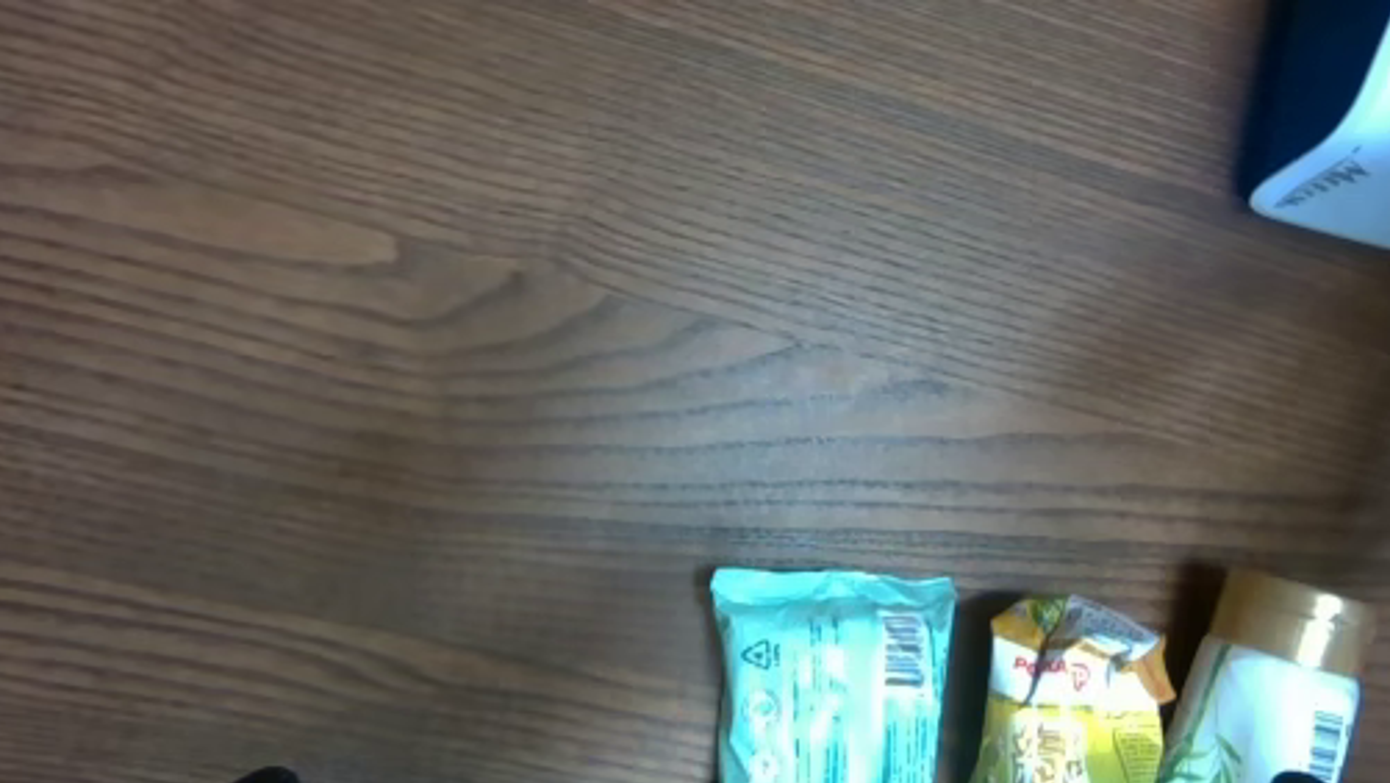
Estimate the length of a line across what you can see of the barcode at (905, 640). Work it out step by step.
Physical span ≈ 2.3 cm
Endpoints: (904, 614), (908, 686)
Apparent span = sqrt((908 - 904)^2 + (686 - 614)^2) = 72 px
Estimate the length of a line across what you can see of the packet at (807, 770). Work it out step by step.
Physical span ≈ 6.9 cm
Endpoints: (718, 765), (931, 779)
Apparent span = sqrt((931 - 718)^2 + (779 - 765)^2) = 213 px
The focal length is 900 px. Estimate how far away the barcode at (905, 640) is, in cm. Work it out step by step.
Distance from the camera = focal length * physical span / apparent span = 900 * 2.3 / 72 = 28.8 cm
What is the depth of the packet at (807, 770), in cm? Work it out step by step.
Distance from the camera = focal length * physical span / apparent span = 900 * 6.9 / 213 = 29.2 cm
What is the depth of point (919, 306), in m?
0.315
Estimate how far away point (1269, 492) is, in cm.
34.4
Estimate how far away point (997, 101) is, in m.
0.318
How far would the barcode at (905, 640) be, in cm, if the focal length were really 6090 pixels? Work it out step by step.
Distance from the camera = focal length * physical span / apparent span = 6090 * 2.3 / 72 = 194.5 cm
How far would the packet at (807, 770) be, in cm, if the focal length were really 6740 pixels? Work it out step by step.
Distance from the camera = focal length * physical span / apparent span = 6740 * 6.9 / 213 = 218.3 cm
